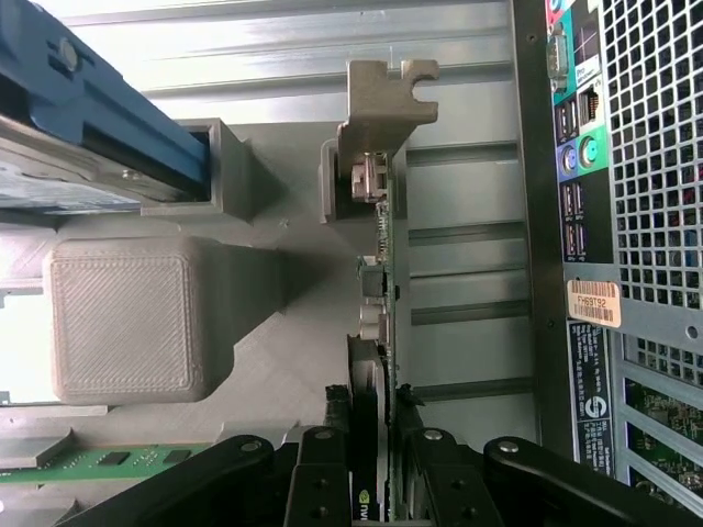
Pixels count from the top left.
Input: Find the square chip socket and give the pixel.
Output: not found
